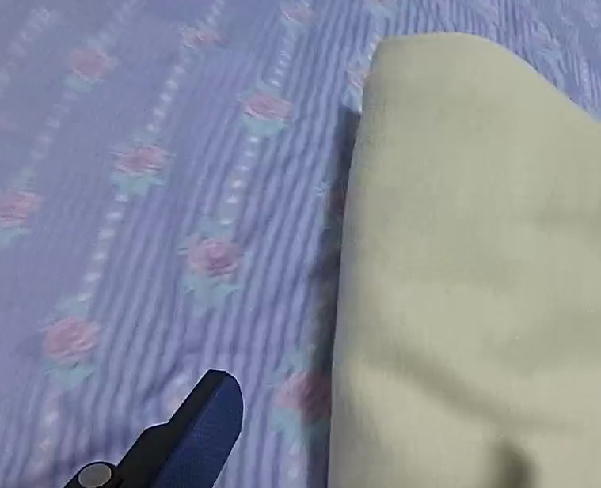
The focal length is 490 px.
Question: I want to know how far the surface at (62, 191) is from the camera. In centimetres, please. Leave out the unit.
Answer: 20.1

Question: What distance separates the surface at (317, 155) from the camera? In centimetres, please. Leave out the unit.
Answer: 23.7

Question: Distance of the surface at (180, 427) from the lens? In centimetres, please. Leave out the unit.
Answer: 9.1

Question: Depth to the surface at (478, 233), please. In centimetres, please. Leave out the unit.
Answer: 17.0

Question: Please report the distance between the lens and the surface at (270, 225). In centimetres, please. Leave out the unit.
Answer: 21.6

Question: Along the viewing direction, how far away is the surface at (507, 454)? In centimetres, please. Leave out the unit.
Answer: 14.0

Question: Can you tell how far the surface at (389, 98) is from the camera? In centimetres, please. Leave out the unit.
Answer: 20.0

